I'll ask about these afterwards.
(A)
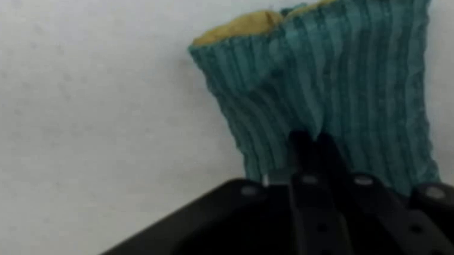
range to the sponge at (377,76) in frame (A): 150 mm
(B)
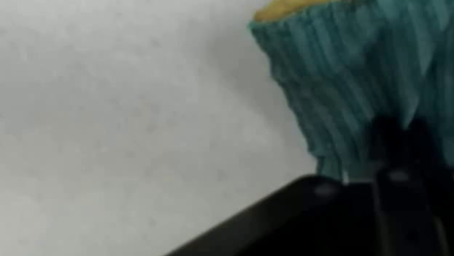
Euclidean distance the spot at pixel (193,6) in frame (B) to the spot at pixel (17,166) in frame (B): 92 mm
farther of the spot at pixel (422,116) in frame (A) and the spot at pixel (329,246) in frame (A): the spot at pixel (422,116) in frame (A)
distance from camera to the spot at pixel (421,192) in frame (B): 115 mm
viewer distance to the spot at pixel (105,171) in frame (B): 204 mm
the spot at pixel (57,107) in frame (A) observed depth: 200 mm
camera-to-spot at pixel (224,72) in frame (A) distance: 150 mm
